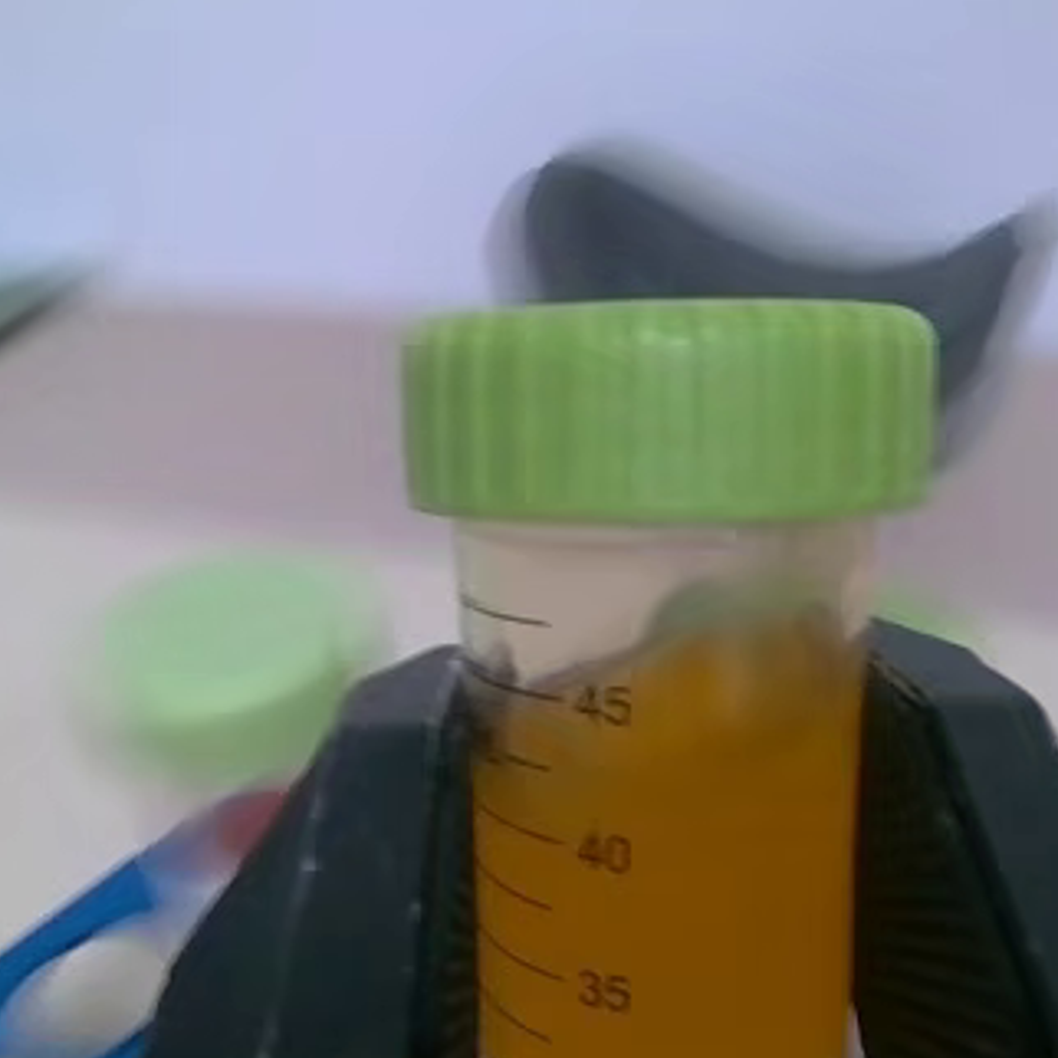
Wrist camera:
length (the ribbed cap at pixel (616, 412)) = 3 cm
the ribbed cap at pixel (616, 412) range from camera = 7 cm
